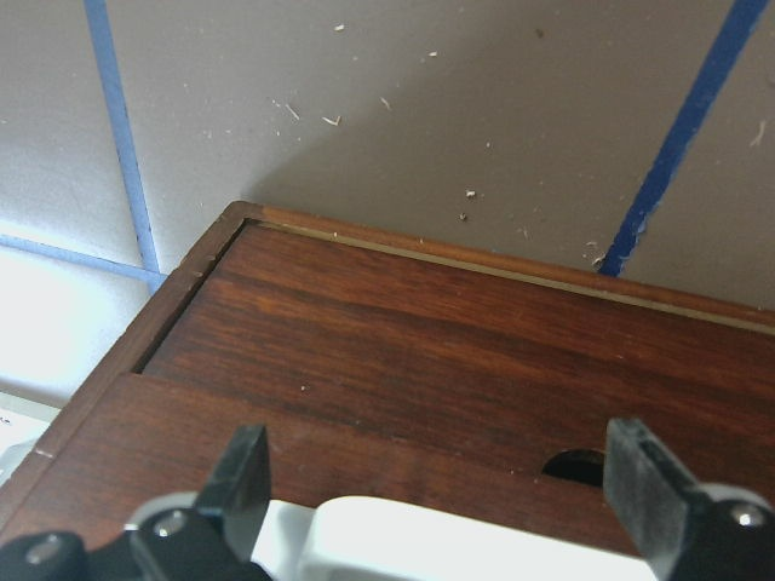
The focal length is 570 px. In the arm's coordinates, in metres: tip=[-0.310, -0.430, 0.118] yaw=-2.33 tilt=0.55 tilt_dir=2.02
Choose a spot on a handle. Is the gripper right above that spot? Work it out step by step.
Handle: pixel (412, 533)
Where the gripper would land: (486, 198)
Offset right in the image ≈ -0.004 m
Offset up in the image ≈ -0.028 m
Image right, in the arm's axes = (cos(yaw), sin(yaw)) = (cos(-2.33), sin(-2.33)) = (-0.688, -0.725)
Image up, in the arm's axes = (-sin(yaw), cos(yaw)) = (0.725, -0.688)
Move = offset right · image right + offset up · image up = -0.004 · (-0.688, -0.725) + (-0.028) · (0.725, -0.688) = (-0.018, 0.022) m
Target = tip + move = (-0.310, -0.430) + (-0.018, 0.022) = (-0.328, -0.408) m
Distance to move = √((-0.018)² + 0.022²) = 0.028 m
Lined up (within 0.02 m)? 0.028 ≥ 0.02, so no
